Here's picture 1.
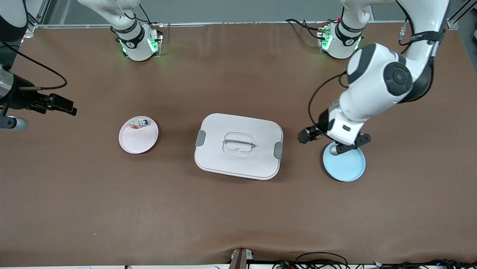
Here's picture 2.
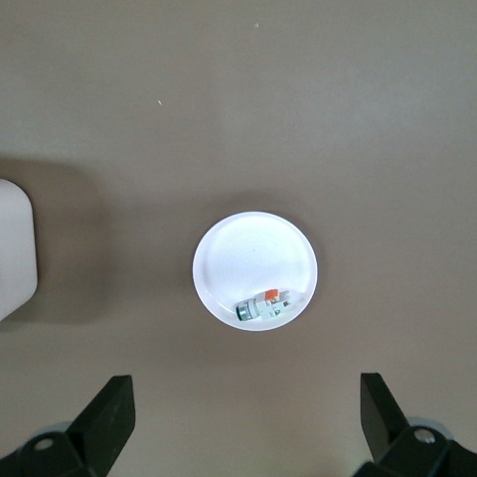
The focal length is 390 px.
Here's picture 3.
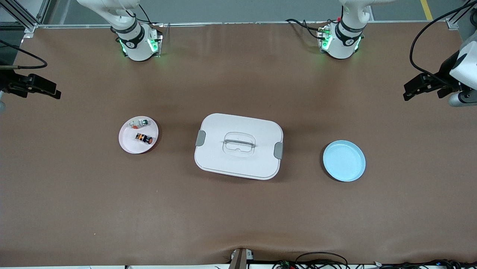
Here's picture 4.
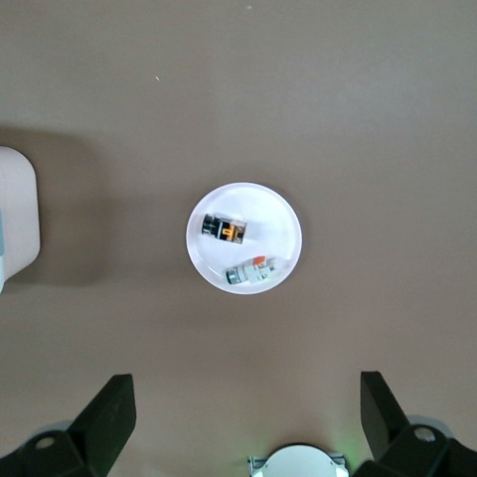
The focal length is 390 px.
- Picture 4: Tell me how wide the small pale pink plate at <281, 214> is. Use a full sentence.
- For the small pale pink plate at <281, 214>, the width is 7.4 inches.
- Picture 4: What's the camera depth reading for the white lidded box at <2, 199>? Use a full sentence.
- The camera's distance to the white lidded box at <2, 199> comes out to 19.6 inches.
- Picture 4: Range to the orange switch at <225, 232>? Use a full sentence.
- The distance between the lens and the orange switch at <225, 232> is 23.3 inches.
